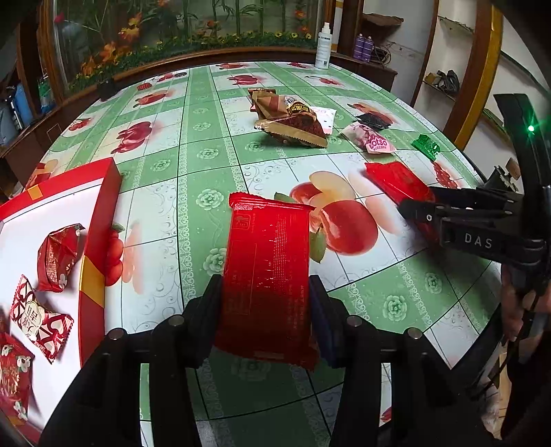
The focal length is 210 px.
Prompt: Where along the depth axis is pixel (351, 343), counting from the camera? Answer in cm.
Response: 6.7 cm

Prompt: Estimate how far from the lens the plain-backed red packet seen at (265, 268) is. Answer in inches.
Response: 4.4 in

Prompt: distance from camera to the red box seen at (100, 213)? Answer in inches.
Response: 5.0 in

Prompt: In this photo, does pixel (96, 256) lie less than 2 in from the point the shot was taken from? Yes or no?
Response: no

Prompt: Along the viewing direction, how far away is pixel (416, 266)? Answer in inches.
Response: 5.3 in

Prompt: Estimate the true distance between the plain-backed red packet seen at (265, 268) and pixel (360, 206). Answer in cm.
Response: 10.6 cm

